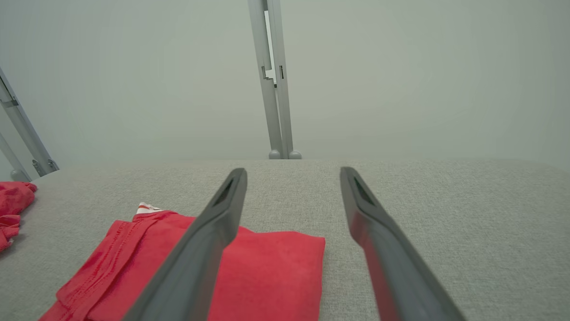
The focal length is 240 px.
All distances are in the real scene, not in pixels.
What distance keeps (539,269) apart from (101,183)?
0.64 meters

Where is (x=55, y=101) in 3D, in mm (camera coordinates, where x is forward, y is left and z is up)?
(848, 861, 221)

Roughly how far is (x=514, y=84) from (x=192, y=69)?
0.88m

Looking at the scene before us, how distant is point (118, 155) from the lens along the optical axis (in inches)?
36.35

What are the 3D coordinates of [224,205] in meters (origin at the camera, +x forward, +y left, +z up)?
(0.087, 0.022, -0.016)

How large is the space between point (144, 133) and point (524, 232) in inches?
39.32

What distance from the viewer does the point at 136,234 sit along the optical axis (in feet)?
0.76

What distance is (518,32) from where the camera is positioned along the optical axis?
52.4 centimetres

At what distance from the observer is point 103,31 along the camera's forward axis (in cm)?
69.5

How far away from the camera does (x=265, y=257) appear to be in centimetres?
21.1

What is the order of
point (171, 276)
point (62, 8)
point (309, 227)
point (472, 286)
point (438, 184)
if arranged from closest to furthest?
point (171, 276)
point (472, 286)
point (309, 227)
point (438, 184)
point (62, 8)

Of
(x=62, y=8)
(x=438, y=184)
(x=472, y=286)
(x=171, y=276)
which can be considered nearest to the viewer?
(x=171, y=276)

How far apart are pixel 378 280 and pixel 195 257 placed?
0.174 feet

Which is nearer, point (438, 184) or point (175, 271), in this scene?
point (175, 271)

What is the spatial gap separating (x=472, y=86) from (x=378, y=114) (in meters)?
0.24

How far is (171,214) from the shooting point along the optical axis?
0.28 meters

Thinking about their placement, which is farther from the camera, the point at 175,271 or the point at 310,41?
the point at 310,41

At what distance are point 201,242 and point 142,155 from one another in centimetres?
97.5

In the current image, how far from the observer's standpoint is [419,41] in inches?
22.45

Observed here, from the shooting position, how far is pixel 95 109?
83.7cm

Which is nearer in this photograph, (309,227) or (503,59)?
(309,227)

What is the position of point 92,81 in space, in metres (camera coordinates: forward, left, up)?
(0.783, 0.661, 0.271)

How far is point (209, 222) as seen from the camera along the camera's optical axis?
8.0cm
